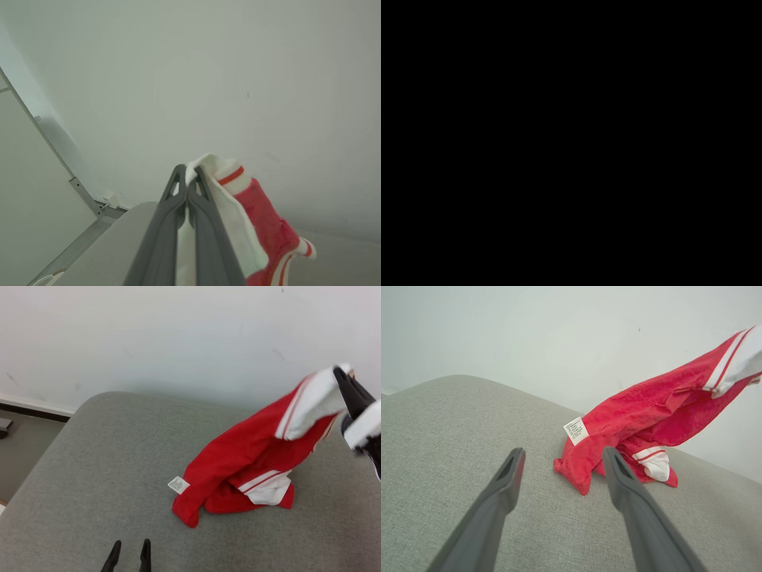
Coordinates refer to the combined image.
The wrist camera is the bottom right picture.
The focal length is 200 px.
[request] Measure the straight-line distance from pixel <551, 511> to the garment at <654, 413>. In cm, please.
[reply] From pixel <551, 511> to the garment at <654, 413> it is 16.5 cm.
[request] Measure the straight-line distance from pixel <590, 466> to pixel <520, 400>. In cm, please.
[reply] From pixel <590, 466> to pixel <520, 400> it is 25.2 cm.
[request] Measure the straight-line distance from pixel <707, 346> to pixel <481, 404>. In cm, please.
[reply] From pixel <707, 346> to pixel <481, 404> it is 65.2 cm.
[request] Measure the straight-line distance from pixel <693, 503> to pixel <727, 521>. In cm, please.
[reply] From pixel <693, 503> to pixel <727, 521> it is 6.1 cm.
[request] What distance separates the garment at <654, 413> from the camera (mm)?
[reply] The z-distance from the camera to the garment at <654, 413> is 241 mm.
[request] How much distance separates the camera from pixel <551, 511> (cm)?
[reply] Measured from the camera, pixel <551, 511> is 22.0 cm away.
